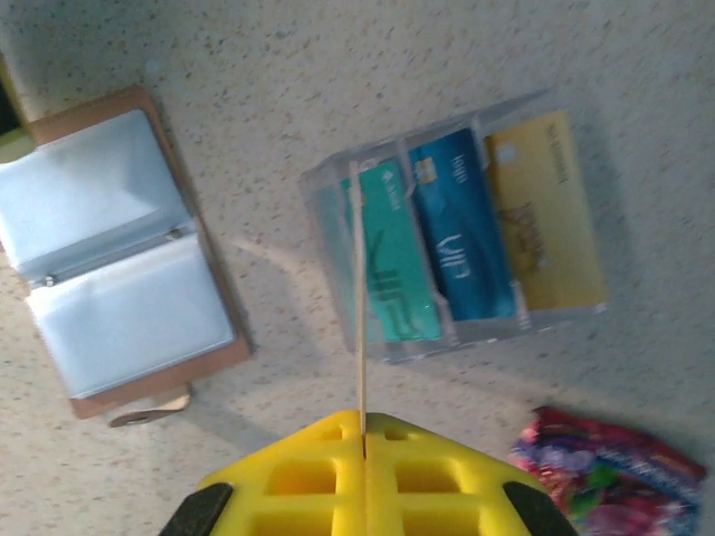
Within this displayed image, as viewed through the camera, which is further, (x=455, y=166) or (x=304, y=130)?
(x=304, y=130)

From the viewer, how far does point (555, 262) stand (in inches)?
7.70

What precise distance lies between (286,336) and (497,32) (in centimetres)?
20.8

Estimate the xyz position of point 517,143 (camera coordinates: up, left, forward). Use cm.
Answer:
(5.7, -7.0, 19.2)

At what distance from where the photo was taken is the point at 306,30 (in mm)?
237

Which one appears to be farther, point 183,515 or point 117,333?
point 117,333

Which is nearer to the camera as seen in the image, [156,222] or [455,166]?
[455,166]

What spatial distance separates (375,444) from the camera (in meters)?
0.074

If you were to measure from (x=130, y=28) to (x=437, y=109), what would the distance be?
6.77 inches

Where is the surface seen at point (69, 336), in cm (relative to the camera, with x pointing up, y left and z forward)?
(-3.5, 15.6, 23.3)

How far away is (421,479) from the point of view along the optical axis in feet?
0.234

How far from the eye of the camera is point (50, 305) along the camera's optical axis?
0.233m

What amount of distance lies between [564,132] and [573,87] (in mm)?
87

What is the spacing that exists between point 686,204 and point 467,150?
0.161 meters

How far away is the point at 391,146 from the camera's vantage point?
19.6 cm

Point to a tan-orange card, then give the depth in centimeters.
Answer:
[545, 212], 19.4 centimeters

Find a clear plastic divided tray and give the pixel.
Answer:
[335, 184]

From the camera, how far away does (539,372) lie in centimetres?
26.0

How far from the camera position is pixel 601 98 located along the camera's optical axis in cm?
24.9
